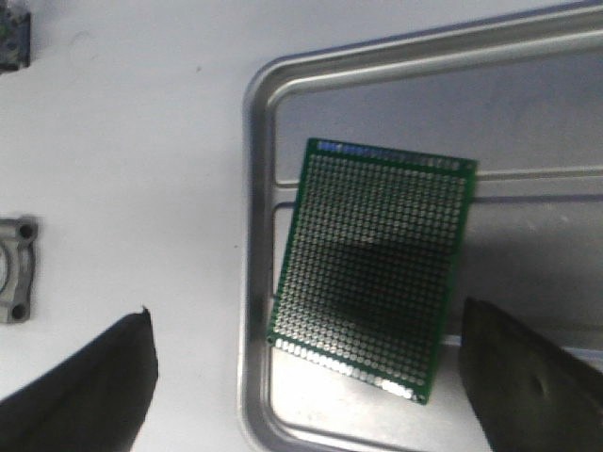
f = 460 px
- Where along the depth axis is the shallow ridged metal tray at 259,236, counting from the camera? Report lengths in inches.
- 7.1 in.
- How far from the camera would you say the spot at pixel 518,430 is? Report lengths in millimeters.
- 90 mm.
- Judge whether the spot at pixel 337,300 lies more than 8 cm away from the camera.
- Yep.
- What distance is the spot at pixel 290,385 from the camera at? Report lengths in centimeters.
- 17.0 cm.
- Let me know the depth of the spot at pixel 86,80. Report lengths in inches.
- 9.3 in.
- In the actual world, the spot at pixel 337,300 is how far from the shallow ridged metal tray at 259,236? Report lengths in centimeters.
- 3.9 cm.
